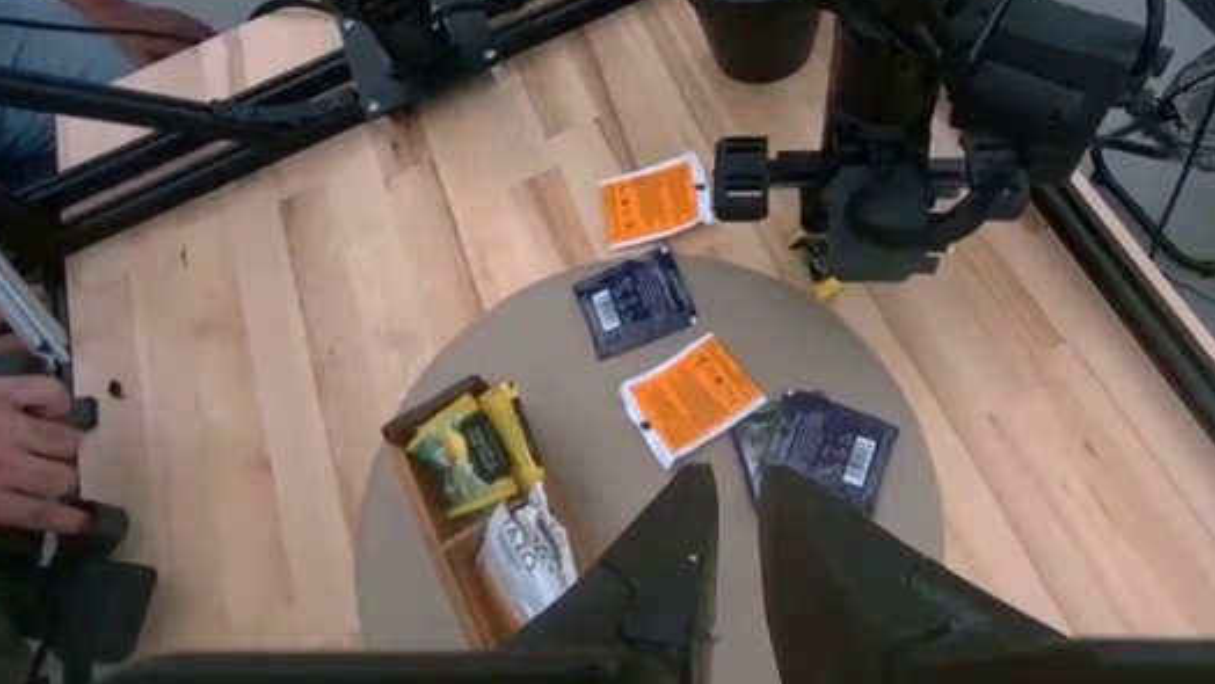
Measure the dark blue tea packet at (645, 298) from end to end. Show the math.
True size ≈ 7.3 cm
Edge pixels: (588, 320), (684, 284)
Size in the image = √((684 - 588)² + (320 - 284)²) = 103 px
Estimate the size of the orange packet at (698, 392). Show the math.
True size ≈ 7.7 cm
Edge pixels: (641, 428), (740, 367)
Size in the image = √((740 - 641)² + (428 - 367)²) = 116 px
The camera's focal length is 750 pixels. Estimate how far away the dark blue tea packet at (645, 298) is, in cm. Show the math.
Depth = focal length · true size / size in the image = 750 · 7.3 / 103 = 53.2 cm
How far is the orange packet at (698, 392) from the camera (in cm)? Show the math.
Depth = focal length · true size / size in the image = 750 · 7.7 / 116 = 49.8 cm
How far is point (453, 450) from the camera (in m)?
0.459
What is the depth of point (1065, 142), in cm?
32.7
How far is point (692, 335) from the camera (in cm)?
52.3
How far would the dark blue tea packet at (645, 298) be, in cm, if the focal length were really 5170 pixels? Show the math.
Depth = focal length · true size / size in the image = 5170 · 7.3 / 103 = 366.4 cm
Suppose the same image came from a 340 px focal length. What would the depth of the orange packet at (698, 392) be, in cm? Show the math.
Depth = focal length · true size / size in the image = 340 · 7.7 / 116 = 22.6 cm
